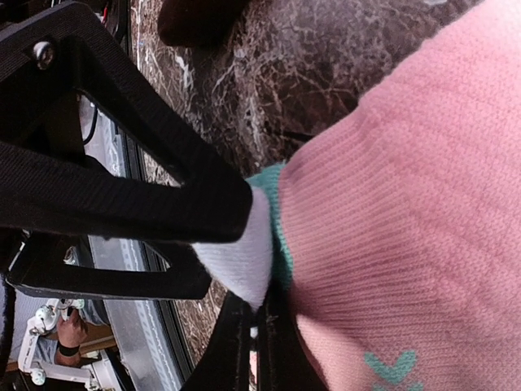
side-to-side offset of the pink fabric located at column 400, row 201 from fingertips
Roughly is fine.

For the pink fabric located at column 400, row 201: 3 centimetres right.

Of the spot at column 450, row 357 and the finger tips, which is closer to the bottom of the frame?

The spot at column 450, row 357 is nearer the bottom of the frame than the finger tips.

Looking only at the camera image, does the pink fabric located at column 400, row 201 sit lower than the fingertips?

No.

